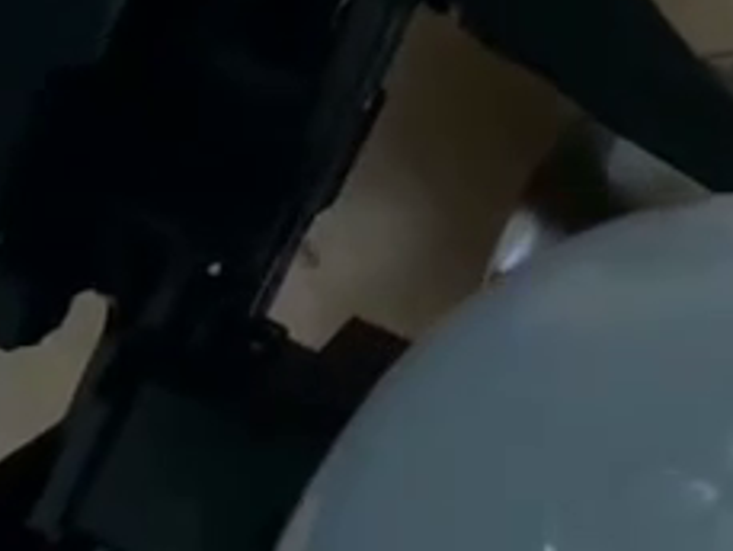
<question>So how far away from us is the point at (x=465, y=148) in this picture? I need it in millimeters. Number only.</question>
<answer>210</answer>
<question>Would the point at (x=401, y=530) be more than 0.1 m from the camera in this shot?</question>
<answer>No.</answer>
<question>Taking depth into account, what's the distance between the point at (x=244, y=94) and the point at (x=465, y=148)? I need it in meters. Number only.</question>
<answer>0.085</answer>
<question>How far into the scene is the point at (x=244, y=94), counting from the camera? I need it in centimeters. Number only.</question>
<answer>13.2</answer>
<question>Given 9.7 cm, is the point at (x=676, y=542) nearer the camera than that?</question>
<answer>Yes.</answer>
